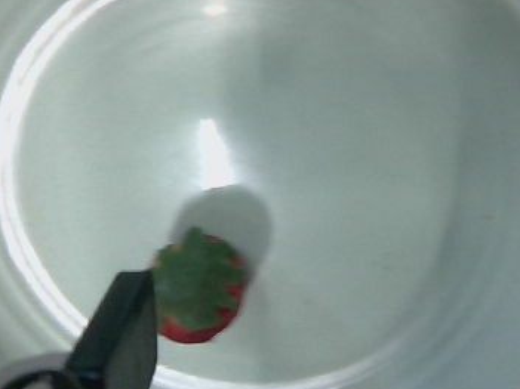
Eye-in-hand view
Is the robot's tool lined up with the strawberry, allowing 30 millimetres of error? Write 1 for yes and 0 for no.
Answer: 0
How far is the strawberry beyond where the jaws currently end, along the gripper axis? Report lengths in millimeters. Leave out the unit.
Answer: 41
